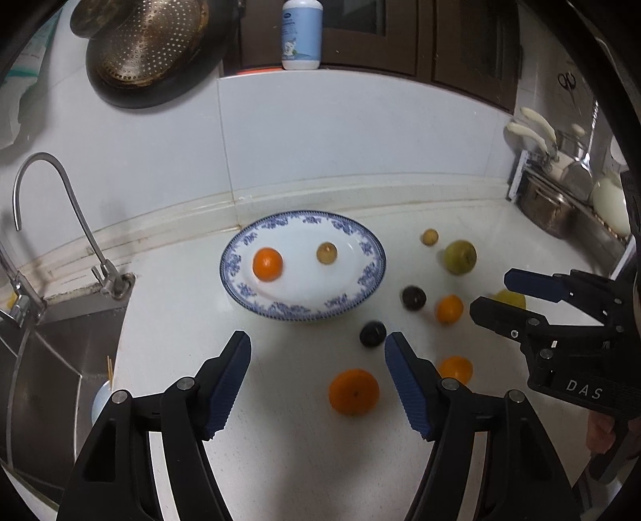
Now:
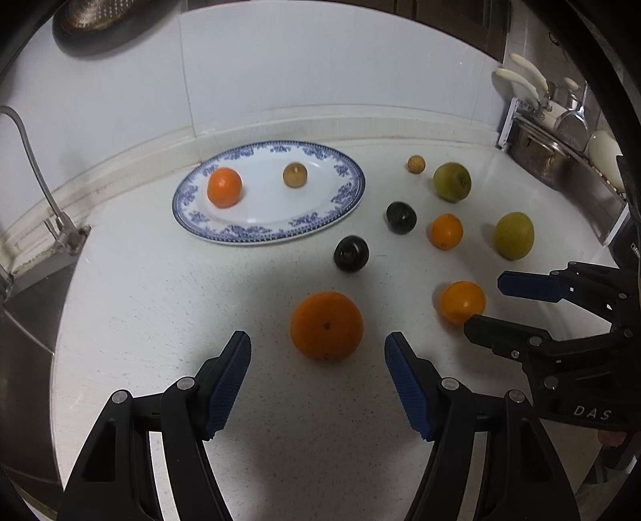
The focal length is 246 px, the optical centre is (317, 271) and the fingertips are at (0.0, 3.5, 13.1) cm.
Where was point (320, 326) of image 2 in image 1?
[350, 394]
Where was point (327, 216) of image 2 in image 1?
[354, 299]
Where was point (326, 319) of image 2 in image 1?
[355, 389]
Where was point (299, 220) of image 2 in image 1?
[332, 301]
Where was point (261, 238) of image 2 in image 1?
[303, 318]
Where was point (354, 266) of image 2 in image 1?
[375, 343]
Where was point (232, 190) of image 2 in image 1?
[275, 269]
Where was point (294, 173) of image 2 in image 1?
[326, 252]
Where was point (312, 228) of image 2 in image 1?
[343, 310]
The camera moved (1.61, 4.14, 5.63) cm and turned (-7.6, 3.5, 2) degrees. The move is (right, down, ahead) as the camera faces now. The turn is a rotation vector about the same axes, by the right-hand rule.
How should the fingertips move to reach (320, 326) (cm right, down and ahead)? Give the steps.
Same point in image 1: (350, 394)
Lens distortion: too large to triangulate
Depth ≈ 12.4 cm
Right of the camera = (x - centre x) * depth / focal length = (320 - 317) * 12.4 / 246 = 0.2 cm
Down from the camera = (y - centre y) * depth / focal length = (326 - 271) * 12.4 / 246 = 2.8 cm
Offset = (right, down, depth) - fingertips = (0.2, 2.8, 12.4) - (0.0, 3.5, 13.1) = (0.2, -0.7, -0.7) cm
Between the fingers? yes
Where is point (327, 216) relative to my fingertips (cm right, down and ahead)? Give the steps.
Same point in image 1: (354, 299)
Lens distortion: small
With the camera's turn undone = (354, 299) rotated by (7.6, -3.5, -2) degrees = (339, 265)
Disparity in y = 265 - 216 = 49 px
Pixels from centre = 265 - 271 = -6 px
Depth = (focal length * move down - pixels from centre * move ahead) / disparity = (246 * 4.14 - (-6) * 5.63) / 49 = (1018.44 - (-33.78)) / 49 = 1052.22 / 49 = 21.5 cm
Right of the camera = (x - centre x) * depth / focal length = (327 - 317) * 21.5 / 246 = 0.9 cm
Down from the camera = (y - centre y) * depth / focal length = (216 - 271) * 21.5 / 246 = -4.8 cm
Offset = (right, down, depth) - fingertips = (0.9, -4.8, 21.5) - (0.0, 3.5, 13.1) = (0.9, -8.3, 8.4) cm
Between the fingers? no
